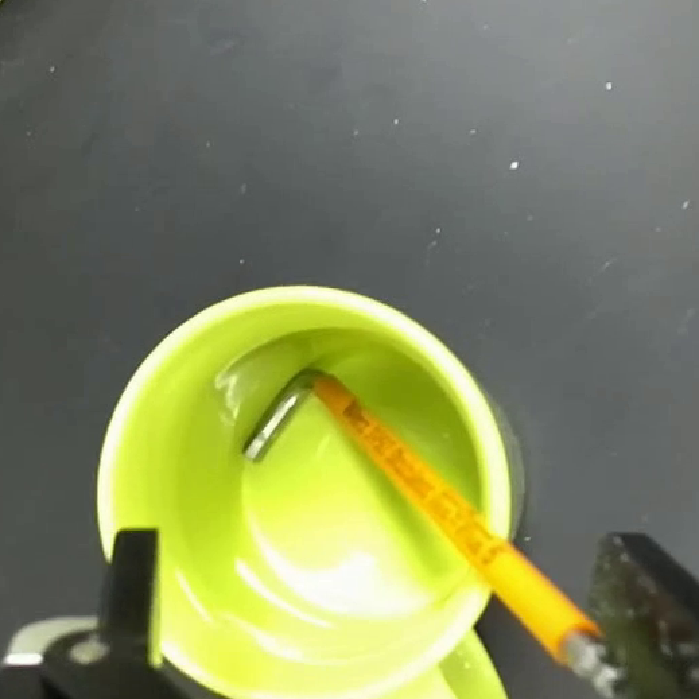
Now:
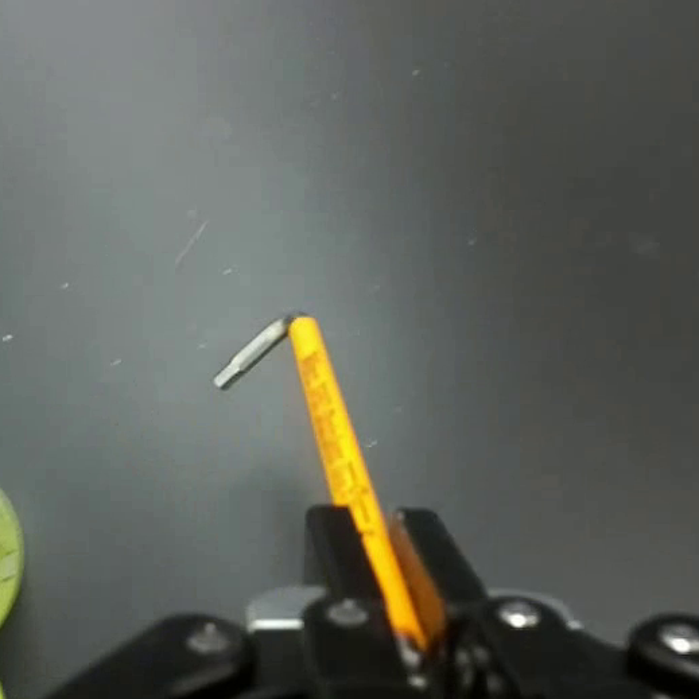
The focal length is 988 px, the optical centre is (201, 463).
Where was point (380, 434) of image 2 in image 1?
out of view
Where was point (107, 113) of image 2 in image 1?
out of view
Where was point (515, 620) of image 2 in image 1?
on the gripper
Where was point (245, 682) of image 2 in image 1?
on the gripper
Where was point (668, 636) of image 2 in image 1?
on the gripper
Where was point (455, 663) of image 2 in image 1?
on the gripper
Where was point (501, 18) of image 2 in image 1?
out of view
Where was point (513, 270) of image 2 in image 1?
out of view
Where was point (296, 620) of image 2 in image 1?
on the gripper
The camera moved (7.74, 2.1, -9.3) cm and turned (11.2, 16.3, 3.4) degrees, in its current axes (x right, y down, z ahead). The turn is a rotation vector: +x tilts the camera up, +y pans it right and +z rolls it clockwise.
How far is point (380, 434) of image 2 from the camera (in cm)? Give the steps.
In image 1: out of view, so can't triangulate
Depth ≈ 37.7 cm
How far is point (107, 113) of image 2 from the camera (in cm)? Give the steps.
In image 1: out of view, so can't triangulate
Depth ≈ 40.6 cm
